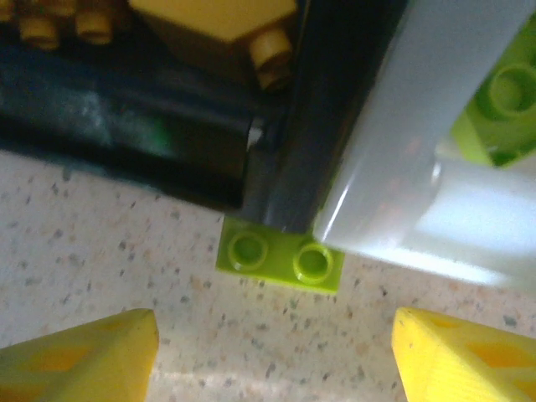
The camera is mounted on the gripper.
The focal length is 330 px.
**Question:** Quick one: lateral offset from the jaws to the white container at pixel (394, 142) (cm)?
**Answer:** 1.6 to the right

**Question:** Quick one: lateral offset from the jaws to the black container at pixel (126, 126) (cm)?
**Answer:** 2.8 to the left

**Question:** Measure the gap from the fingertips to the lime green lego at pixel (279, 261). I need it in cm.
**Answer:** 2.5

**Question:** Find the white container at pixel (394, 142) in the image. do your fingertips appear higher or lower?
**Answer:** lower

